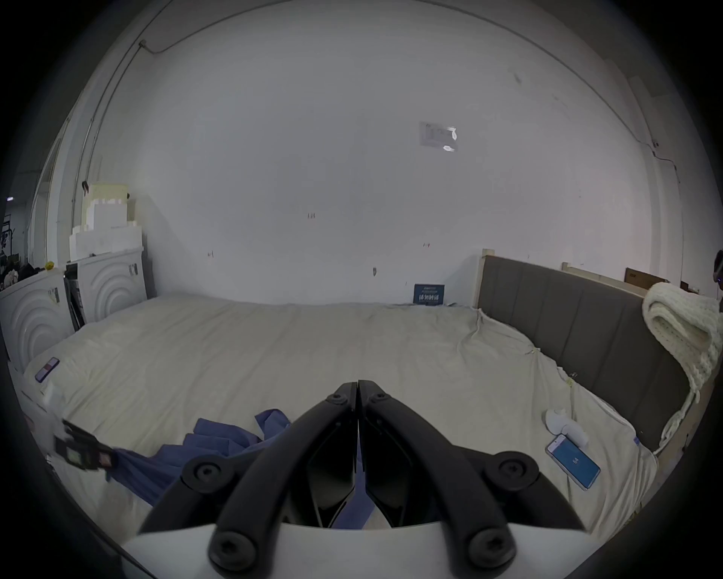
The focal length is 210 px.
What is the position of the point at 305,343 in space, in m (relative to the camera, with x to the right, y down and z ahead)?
(-0.185, 0.177, 0.676)

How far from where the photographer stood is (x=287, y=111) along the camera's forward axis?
2.906 ft

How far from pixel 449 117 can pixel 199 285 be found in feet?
6.03

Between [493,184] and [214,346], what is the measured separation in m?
1.56

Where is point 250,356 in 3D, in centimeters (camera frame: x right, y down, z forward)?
(-33.3, 19.9, 56.7)

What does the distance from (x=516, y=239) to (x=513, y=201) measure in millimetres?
241

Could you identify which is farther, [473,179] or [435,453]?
[473,179]

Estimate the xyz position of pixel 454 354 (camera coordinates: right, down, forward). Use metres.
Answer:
(0.292, 0.204, 0.617)

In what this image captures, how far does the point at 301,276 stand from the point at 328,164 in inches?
24.26

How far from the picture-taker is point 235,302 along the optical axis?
105.8 cm

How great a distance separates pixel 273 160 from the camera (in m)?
0.96

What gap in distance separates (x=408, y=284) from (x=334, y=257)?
1.378 ft

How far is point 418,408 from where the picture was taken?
41.2 centimetres

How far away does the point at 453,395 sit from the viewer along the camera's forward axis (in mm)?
440

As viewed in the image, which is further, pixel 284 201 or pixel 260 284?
pixel 260 284

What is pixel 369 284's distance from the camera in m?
1.14

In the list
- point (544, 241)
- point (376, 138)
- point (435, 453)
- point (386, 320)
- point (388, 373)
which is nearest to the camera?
point (435, 453)

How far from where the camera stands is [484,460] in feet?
0.16

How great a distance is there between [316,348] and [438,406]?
40.3 cm

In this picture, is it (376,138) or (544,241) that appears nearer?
(376,138)

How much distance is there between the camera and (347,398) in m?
0.09

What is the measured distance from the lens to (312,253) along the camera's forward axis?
1095 millimetres

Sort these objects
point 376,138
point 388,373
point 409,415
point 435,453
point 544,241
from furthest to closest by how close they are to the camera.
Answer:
point 544,241 > point 376,138 > point 388,373 > point 409,415 > point 435,453
